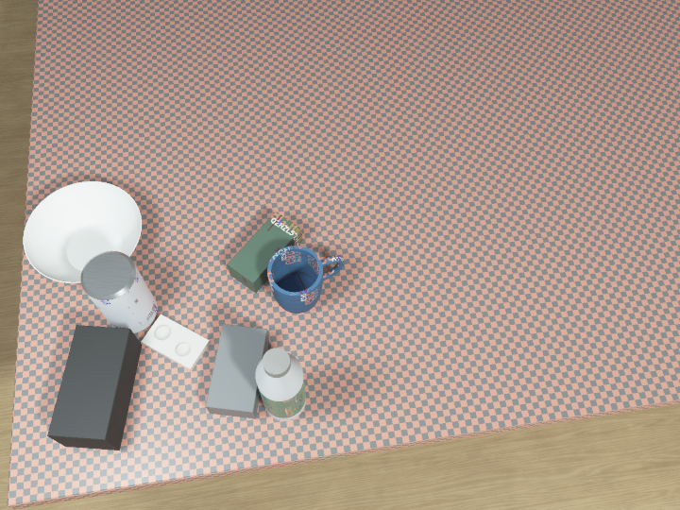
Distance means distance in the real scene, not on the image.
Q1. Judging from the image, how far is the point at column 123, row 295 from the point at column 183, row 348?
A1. 5.0 in.

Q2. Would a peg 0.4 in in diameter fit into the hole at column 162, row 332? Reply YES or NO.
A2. YES.

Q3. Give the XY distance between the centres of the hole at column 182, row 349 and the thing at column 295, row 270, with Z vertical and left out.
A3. 6.7 in.

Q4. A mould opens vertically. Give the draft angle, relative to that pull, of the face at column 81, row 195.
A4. 34 degrees.

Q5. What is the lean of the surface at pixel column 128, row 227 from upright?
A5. 41 degrees.

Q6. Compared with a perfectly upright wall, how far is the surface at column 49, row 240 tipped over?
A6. 41 degrees.

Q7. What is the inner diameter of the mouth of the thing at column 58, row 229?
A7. 6.1 in.

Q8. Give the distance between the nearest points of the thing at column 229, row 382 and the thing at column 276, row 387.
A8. 0.2 in.

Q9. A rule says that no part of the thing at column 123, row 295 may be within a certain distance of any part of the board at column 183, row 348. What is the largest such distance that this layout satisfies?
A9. 0.2 in.

